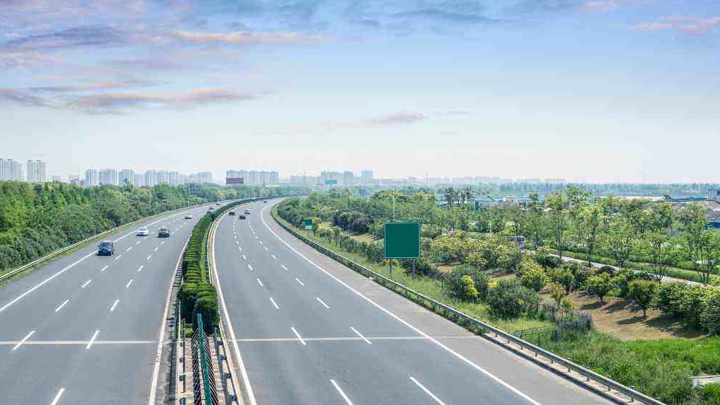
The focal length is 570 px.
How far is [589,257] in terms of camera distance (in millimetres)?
59002

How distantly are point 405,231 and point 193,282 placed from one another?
1521 centimetres

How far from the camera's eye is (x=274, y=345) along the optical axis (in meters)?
23.9

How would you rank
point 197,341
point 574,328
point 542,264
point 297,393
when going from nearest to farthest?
point 297,393, point 197,341, point 574,328, point 542,264

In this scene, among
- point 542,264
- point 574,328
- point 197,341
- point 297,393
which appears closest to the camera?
point 297,393

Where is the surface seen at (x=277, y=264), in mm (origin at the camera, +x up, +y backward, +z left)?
(-5452, -50630, 7297)

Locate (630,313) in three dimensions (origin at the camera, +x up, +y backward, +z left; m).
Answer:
(-7.16, -38.29, -17.53)

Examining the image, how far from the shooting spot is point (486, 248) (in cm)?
5907

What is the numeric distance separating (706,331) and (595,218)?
33.0 meters

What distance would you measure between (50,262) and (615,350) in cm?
4422

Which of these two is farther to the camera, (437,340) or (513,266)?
(513,266)

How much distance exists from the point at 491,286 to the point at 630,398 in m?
20.3

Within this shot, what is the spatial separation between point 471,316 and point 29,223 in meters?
60.7

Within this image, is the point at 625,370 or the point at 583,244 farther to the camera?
the point at 583,244

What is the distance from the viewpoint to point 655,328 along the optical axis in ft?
112

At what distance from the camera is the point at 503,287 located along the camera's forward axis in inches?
1291

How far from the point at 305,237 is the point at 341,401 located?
53.6 meters

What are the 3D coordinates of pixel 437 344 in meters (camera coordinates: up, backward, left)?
(-6.06, -24.90, -3.28)

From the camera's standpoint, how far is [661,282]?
43667 mm

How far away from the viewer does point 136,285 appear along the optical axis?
1471 inches

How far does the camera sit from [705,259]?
51100 mm

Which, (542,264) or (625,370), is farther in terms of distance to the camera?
(542,264)

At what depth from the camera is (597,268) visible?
5327cm
